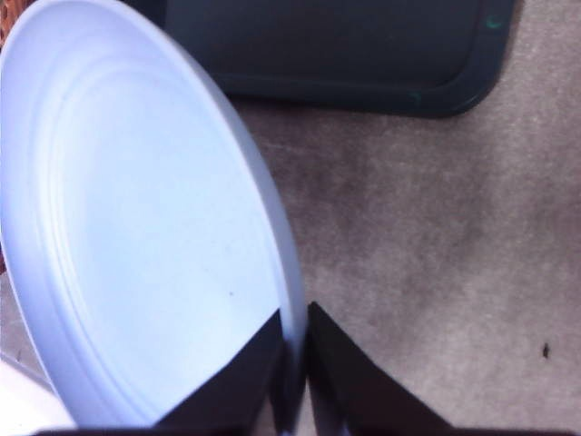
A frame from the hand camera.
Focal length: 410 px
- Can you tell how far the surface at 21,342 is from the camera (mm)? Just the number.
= 312
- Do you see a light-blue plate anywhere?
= yes
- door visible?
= no
